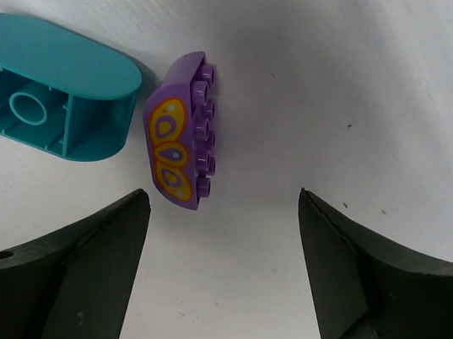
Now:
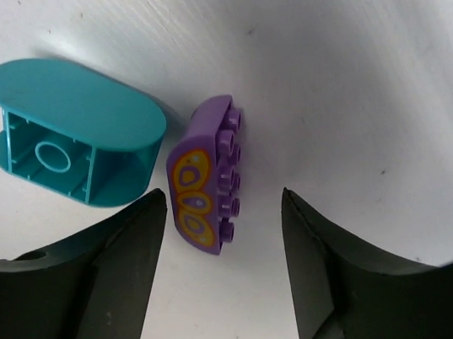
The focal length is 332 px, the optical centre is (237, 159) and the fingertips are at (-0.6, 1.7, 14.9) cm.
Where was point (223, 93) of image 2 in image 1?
[196, 50]
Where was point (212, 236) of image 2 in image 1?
[189, 190]
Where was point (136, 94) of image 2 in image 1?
[110, 51]
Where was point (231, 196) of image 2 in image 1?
[207, 150]
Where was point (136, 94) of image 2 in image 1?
[110, 50]
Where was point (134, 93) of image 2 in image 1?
[108, 50]
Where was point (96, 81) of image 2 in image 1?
[69, 37]
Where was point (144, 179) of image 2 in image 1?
[121, 135]
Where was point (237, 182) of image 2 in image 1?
[212, 138]
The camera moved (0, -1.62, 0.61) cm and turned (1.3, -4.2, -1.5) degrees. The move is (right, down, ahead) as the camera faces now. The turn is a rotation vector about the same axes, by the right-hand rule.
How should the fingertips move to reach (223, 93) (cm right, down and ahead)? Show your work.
In image 1: (196, 50)
Lens distortion: small
Without the rotation = (196, 50) rotated by (-1.3, 4.2, 1.5) degrees = (223, 58)
Parallax in y = 58 - 93 = -35 px
Pixels from centre = 58 - 159 = -101 px
Depth = (focal length · move down - pixels from centre · move ahead) / parallax = (332 · (-1.62) - (-101) · 0.61) / (-35) = (-537.84 - (-61.61)) / (-35) = -476.23 / (-35) = 13.6 cm
Right of the camera = (x - centre x) · depth / focal length = (223 - 237) · 13.6 / 332 = -0.6 cm
Down from the camera = (y - centre y) · depth / focal length = (93 - 159) · 13.6 / 332 = -2.7 cm
Offset = (right, down, depth) - fingertips = (-0.6, -2.7, 13.6) - (-0.6, 1.7, 14.9) = (0.0, -4.4, -1.3) cm
Between the fingers? no
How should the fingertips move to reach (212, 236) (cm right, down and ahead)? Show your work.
In image 1: (189, 190)
Lens distortion: small
Without the rotation = (189, 190) rotated by (-1.3, 4.2, 1.5) degrees = (213, 196)
Parallax in y = 196 - 236 = -40 px
Pixels from centre = 196 - 159 = 37 px
Depth = (focal length · move down - pixels from centre · move ahead) / parallax = (332 · (-1.62) - 37 · 0.61) / (-40) = (-537.84 - 22.57) / (-40) = -560.41 / (-40) = 14.0 cm
Right of the camera = (x - centre x) · depth / focal length = (212 - 237) · 14.0 / 332 = -1.1 cm
Down from the camera = (y - centre y) · depth / focal length = (236 - 159) · 14.0 / 332 = 3.2 cm
Offset = (right, down, depth) - fingertips = (-1.1, 3.2, 14.0) - (-0.6, 1.7, 14.9) = (-0.5, 1.5, -0.9) cm
Between the fingers? yes
